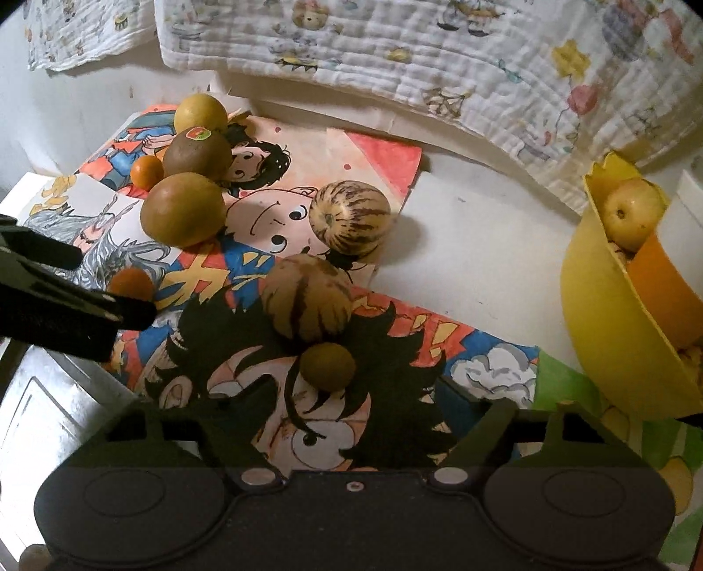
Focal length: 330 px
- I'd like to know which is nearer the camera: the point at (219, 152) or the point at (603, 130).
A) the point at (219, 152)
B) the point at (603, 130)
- B
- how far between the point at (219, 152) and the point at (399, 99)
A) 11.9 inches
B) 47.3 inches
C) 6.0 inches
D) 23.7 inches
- C
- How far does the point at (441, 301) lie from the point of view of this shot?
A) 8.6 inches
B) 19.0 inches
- A
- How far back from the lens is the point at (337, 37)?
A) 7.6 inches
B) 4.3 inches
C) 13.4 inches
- A
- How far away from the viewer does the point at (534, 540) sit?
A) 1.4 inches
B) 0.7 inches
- A
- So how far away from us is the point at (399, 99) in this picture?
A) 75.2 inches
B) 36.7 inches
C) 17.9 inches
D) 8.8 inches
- D
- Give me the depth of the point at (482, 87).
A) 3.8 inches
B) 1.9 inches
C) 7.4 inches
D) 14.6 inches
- C
